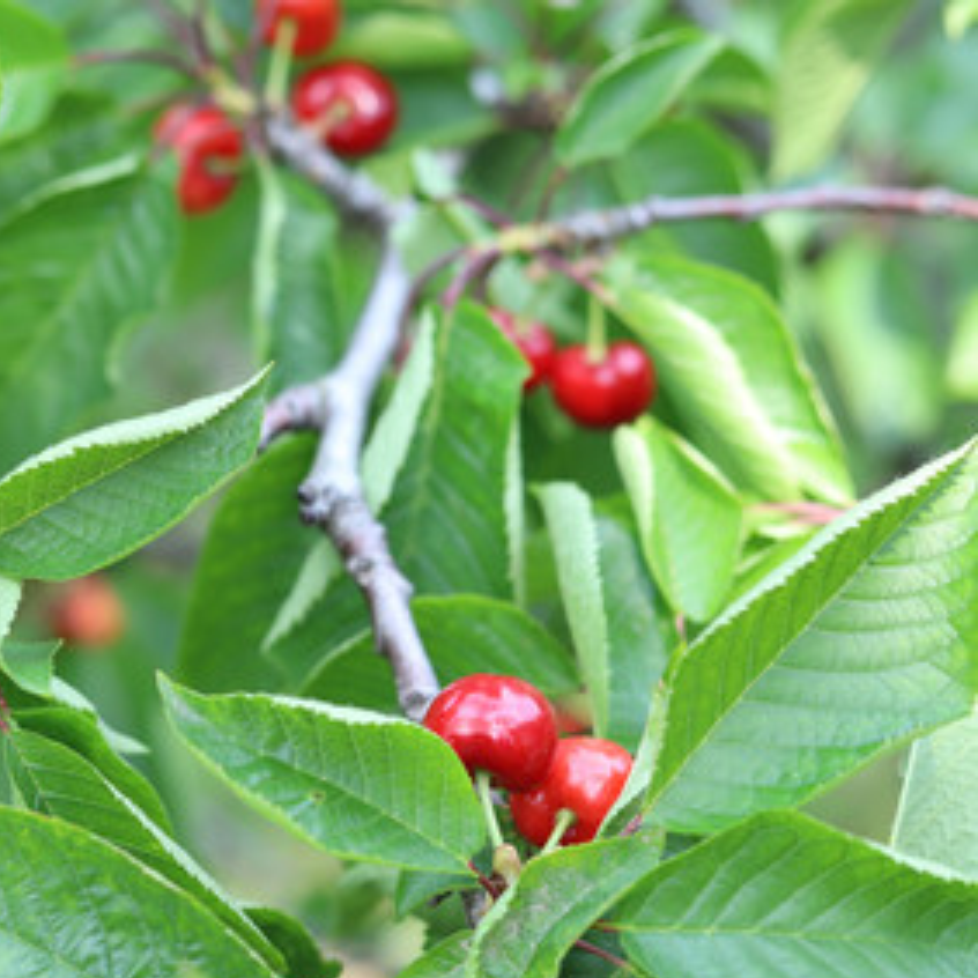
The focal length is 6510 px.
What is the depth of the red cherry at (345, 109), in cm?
118.8
